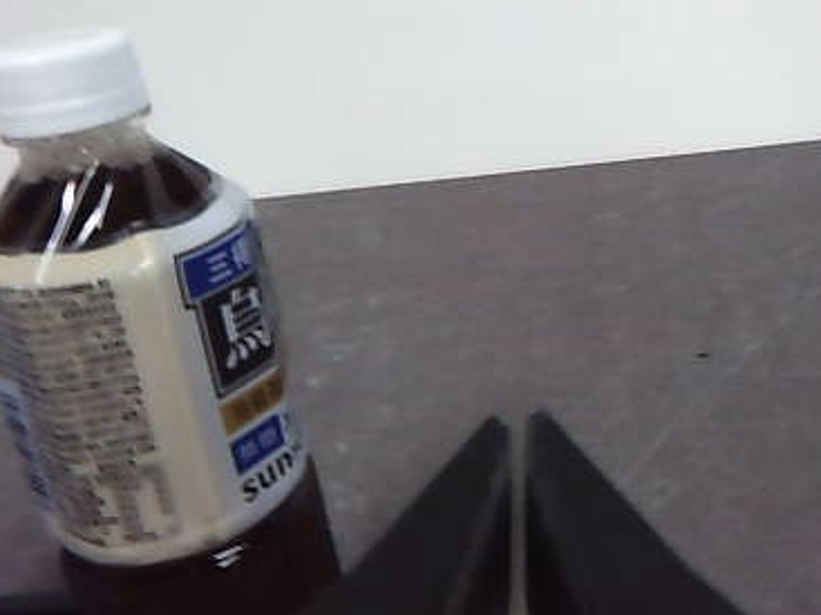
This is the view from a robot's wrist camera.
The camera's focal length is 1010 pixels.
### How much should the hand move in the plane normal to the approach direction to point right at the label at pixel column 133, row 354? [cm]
8 centimetres left / 3 centimetres down

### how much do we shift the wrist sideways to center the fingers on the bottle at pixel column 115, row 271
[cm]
8 centimetres left

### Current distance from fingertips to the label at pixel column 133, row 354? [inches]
4 inches

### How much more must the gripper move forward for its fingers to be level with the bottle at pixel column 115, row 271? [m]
0.08 metres

